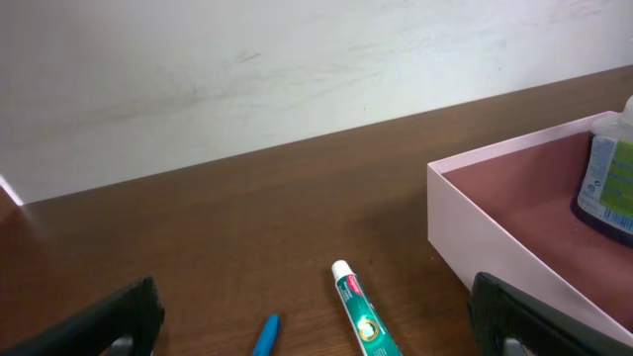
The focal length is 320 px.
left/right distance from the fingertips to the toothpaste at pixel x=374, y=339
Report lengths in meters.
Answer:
right: 0.042
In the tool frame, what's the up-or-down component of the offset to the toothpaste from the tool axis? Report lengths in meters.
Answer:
down: 0.137
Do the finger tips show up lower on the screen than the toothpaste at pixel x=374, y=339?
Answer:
no
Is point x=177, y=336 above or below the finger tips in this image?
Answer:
below
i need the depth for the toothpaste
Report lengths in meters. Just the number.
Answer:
0.235
